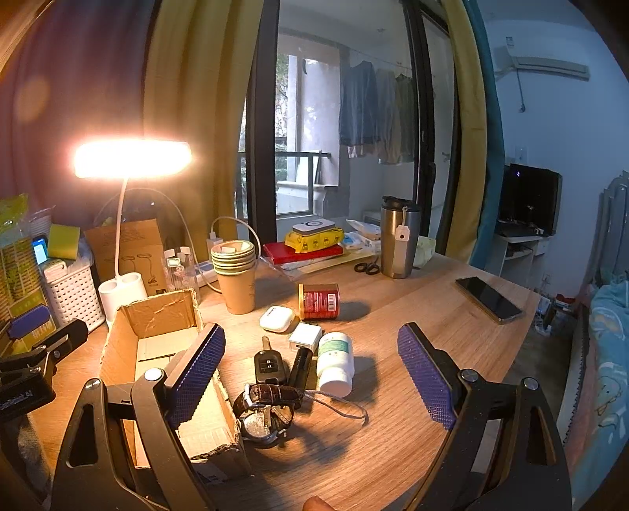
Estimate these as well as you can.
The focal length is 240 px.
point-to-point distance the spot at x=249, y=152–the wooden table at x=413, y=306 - 582 mm
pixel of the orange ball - no orange ball in this image
